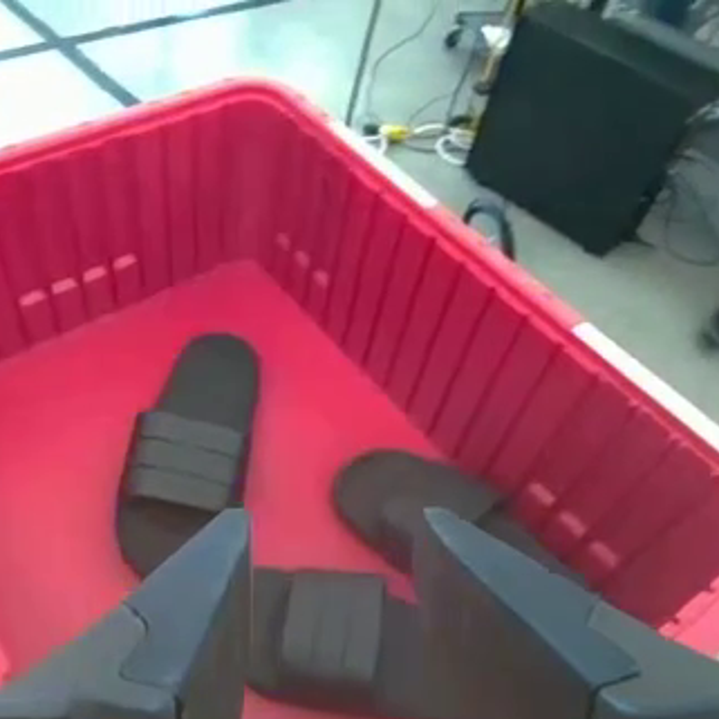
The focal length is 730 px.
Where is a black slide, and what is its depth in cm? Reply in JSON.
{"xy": [182, 482], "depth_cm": 56.9}
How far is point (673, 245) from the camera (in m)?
2.497
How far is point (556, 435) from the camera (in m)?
0.536
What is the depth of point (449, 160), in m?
2.734
